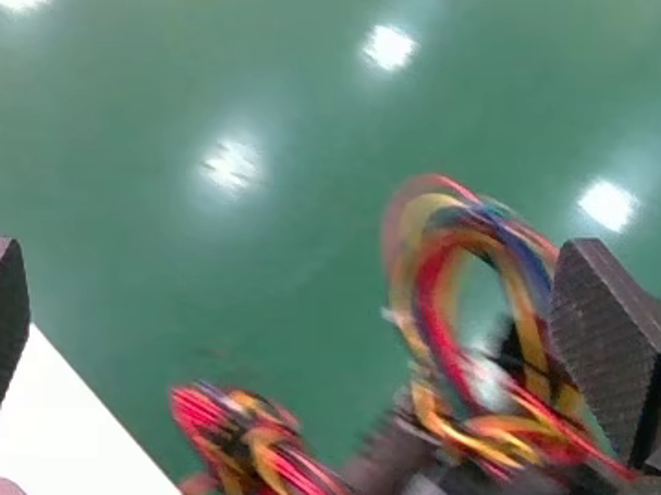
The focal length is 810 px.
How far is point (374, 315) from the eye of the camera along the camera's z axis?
153.1 cm

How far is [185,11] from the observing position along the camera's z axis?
6.343ft

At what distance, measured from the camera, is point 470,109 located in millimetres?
2039

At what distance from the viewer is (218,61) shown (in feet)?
6.068
